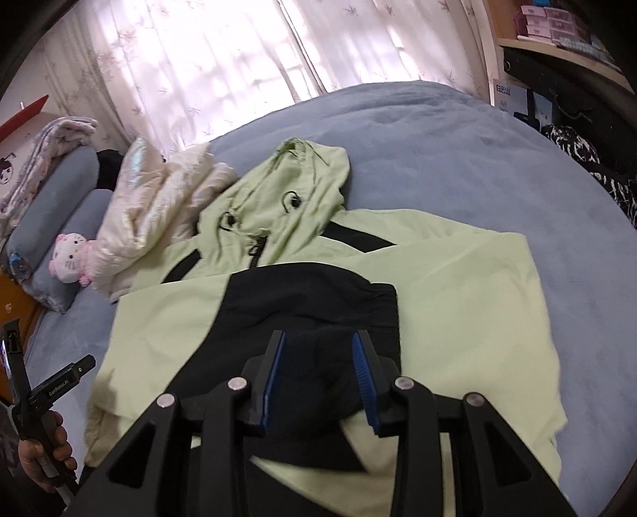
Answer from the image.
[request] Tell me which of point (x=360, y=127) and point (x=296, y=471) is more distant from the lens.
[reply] point (x=360, y=127)
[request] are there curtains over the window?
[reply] yes, light patterned curtains are hanging over it.
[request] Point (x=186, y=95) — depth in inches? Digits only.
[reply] 32.6
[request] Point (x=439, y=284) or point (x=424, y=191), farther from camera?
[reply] point (x=424, y=191)
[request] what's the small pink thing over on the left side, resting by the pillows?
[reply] it's a pink and white plush toy that looks like a cat character.
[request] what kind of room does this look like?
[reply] a bedroom
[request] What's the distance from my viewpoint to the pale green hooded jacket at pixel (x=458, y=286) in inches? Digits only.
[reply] 7.7
